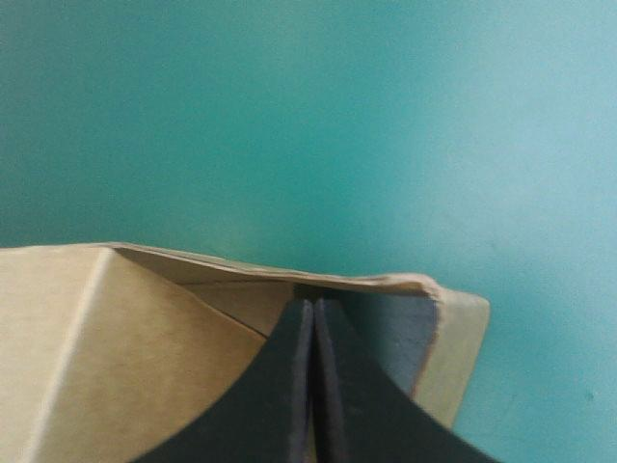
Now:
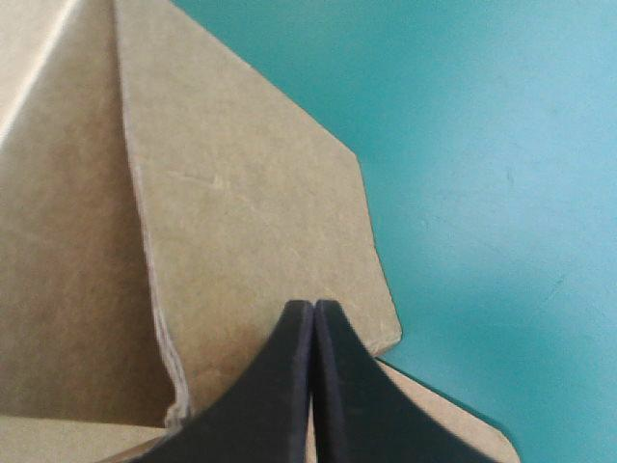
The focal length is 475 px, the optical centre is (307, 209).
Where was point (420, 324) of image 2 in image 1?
hidden
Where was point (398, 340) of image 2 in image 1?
hidden
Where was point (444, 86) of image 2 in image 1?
[402, 221]
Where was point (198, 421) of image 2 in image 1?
on the gripper
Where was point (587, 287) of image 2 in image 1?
[537, 399]
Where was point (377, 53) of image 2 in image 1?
[343, 192]
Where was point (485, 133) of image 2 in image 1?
[440, 263]
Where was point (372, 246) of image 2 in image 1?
hidden
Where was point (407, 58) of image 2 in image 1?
[369, 196]
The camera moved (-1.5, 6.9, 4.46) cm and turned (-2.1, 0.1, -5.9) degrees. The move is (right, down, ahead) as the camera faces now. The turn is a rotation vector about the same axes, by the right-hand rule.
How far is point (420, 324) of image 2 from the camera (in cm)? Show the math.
Match in image 1: hidden, so can't triangulate
Depth ≈ 24.4 cm
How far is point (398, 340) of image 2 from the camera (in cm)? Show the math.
Match in image 1: hidden, so can't triangulate
Depth ≈ 24.5 cm
